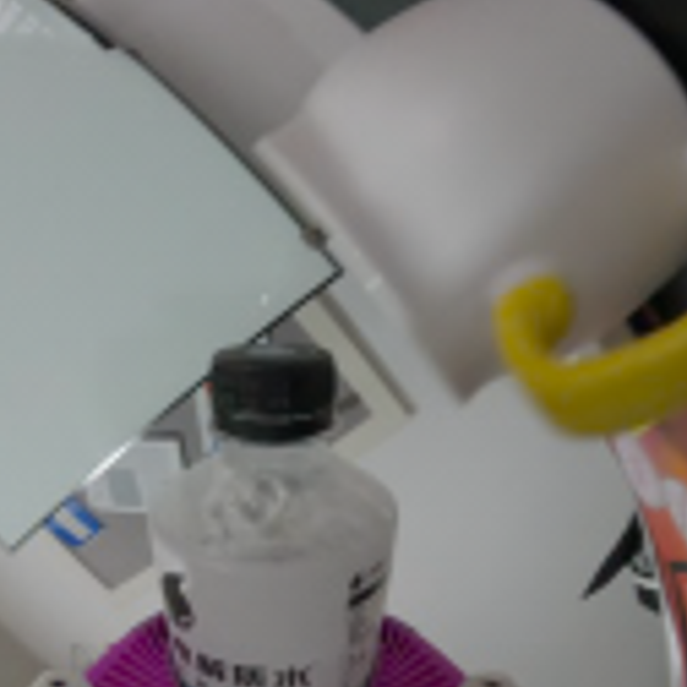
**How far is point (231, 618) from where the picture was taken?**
8.1 centimeters.

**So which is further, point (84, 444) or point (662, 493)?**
Point (84, 444).

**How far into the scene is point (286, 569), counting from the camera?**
8.0 centimeters.

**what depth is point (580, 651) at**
126.4 centimeters.

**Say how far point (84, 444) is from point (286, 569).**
67.3 centimeters.

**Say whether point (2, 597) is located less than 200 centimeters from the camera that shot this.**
Yes.

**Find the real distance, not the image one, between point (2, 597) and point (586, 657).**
217.3 centimeters.

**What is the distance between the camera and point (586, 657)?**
127.5 centimeters.

